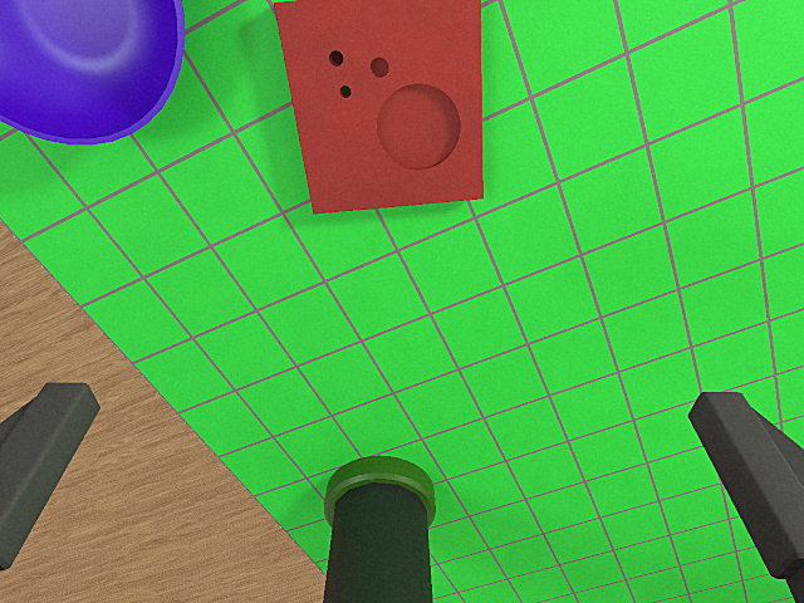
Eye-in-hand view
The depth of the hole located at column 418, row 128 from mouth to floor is 0.4 centimetres.
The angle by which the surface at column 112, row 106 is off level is 47 degrees.
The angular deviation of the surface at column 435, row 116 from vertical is 90 degrees.
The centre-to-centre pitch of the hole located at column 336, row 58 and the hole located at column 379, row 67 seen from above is 2.1 centimetres.
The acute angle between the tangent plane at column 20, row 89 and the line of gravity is 39 degrees.
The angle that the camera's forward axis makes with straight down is 31 degrees.
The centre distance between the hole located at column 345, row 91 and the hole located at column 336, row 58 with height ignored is 1.6 centimetres.
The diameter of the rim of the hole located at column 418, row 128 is 4.4 centimetres.
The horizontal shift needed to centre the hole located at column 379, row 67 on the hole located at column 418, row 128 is 3.5 centimetres.
